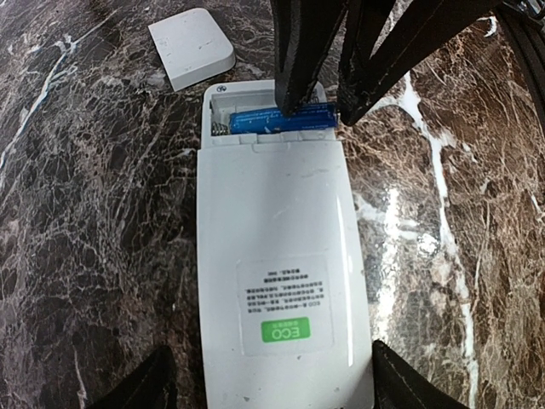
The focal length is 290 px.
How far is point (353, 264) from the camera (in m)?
0.091
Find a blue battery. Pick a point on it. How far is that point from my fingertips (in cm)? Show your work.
Where the fingertips would meet: at (272, 360), depth ≈ 9.2 cm
Blue battery: at (315, 115), depth ≈ 10.6 cm
Forward = object depth - fingertip depth = 10.6 - 9.2 = 1.4 cm
Right of the fingertips ≈ 1.6 cm
Down from the fingertips ≈ -8.8 cm
Straight-line distance = √(forward² + right² + down²) = √(1.4² + 1.6² + (-8.8)²) = 9.1 cm
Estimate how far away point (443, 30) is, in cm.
6.5
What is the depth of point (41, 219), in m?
0.113
